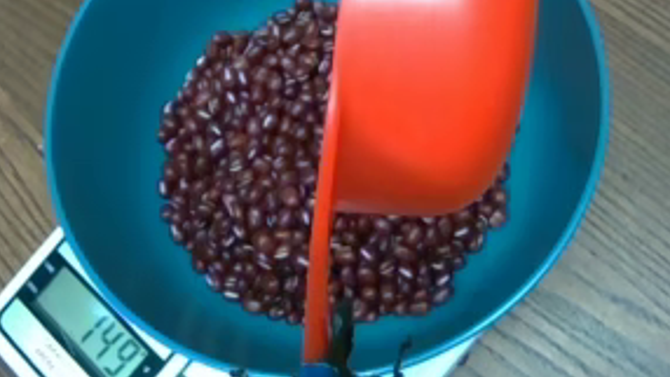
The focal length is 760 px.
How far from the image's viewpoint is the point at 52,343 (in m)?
0.299

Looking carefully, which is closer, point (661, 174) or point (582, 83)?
point (582, 83)

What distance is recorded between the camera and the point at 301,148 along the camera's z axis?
0.874ft

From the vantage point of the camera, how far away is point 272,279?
0.257 m

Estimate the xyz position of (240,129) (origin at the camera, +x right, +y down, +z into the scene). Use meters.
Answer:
(-0.034, -0.021, 0.271)

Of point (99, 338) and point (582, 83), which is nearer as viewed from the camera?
point (582, 83)

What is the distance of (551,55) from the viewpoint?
245 mm

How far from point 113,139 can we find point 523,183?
0.142 metres

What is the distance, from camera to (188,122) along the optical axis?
0.914 feet

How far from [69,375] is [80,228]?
9.6 centimetres

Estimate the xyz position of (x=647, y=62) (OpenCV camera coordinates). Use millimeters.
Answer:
(134, -55, 323)

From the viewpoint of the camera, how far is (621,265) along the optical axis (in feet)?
0.978

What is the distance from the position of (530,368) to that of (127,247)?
0.511 feet

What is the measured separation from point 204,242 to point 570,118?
0.127 metres

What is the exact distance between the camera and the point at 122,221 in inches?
9.80

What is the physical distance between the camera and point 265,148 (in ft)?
0.877

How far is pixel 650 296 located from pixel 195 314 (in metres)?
0.173

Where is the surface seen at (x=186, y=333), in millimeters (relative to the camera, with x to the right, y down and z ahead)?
(-42, 41, 220)

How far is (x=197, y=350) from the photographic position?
0.205m

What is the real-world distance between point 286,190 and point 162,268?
48 millimetres
